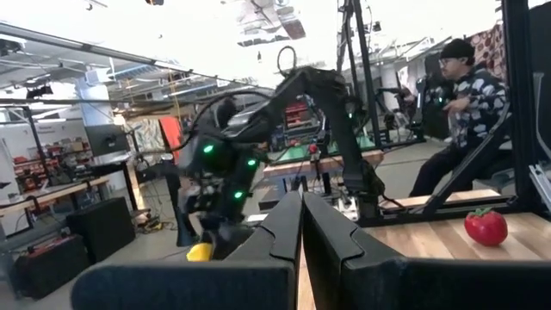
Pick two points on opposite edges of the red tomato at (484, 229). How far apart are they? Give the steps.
Actual span: about 6.8 cm
Opposite edges: (478, 242), (494, 212)
Apparent span = sqrt((494 - 478)^2 + (242 - 212)^2) = 34 px
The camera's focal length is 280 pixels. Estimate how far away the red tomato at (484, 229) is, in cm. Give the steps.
Depth = focal length * actual span / apparent span = 280 * 6.8 / 34 = 56.0 cm
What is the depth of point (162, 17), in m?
4.034
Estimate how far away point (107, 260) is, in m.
2.901
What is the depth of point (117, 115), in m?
4.901
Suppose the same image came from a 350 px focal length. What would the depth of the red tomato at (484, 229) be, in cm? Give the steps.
Depth = focal length * actual span / apparent span = 350 * 6.8 / 34 = 70.0 cm
